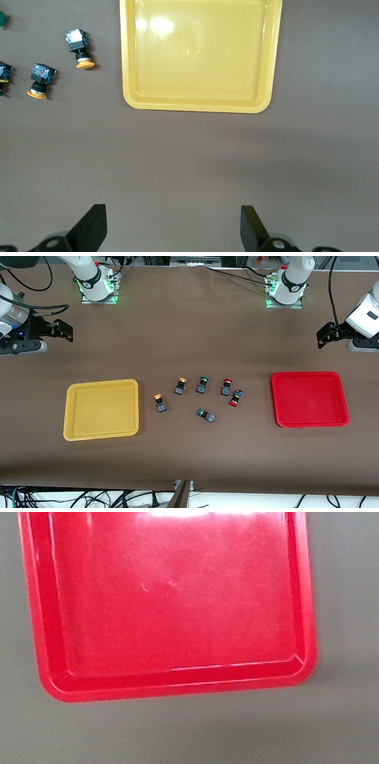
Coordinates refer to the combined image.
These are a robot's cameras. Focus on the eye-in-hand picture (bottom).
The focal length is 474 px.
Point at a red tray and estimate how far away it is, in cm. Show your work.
Pixel: (39, 600)
Endpoints: (28, 592), (311, 569)
Apparent size = sqrt((311 - 28)^2 + (592 - 569)^2) = 284 px
Physical size: about 33.5 cm
Distance from the camera = focal length * physical size / apparent size = 474 * 33.5 / 284 = 55.9 cm
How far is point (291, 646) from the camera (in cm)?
57.8
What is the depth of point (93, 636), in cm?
58.8
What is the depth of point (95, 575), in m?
0.580
